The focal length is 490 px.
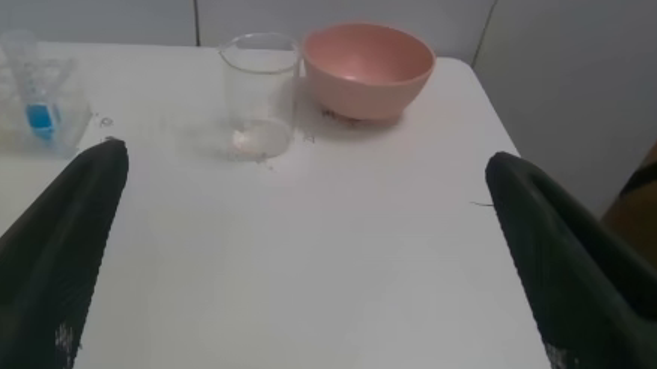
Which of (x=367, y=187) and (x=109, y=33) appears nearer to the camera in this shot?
(x=367, y=187)

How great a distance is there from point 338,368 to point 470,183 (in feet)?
0.831

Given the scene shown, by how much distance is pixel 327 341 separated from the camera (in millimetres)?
365

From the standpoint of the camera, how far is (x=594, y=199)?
102.1cm

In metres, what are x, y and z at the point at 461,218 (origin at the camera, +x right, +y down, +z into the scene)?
(0.124, 0.033, 0.479)

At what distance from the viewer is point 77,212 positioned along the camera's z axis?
86mm

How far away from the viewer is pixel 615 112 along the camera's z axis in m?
0.863

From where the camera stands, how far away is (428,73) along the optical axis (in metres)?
0.531

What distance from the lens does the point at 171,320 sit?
0.360 metres

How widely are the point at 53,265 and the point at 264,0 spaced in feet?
2.046

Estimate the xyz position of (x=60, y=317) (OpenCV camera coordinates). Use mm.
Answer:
(-46, 23, 79)

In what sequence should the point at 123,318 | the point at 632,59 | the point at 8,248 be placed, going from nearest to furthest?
the point at 8,248
the point at 123,318
the point at 632,59

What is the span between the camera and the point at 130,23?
645 millimetres

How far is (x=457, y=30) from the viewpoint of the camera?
703mm

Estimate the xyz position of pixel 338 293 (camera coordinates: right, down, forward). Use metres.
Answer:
(0.007, 0.089, 0.399)

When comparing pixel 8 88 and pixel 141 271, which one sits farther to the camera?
pixel 8 88

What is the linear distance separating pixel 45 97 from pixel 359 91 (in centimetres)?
31.4

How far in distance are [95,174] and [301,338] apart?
294 mm

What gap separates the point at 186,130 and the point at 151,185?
0.313 ft

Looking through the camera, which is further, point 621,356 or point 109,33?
point 109,33

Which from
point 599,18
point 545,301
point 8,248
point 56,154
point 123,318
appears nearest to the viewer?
point 8,248

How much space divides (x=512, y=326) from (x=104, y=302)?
0.320 meters

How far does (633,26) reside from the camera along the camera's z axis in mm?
744
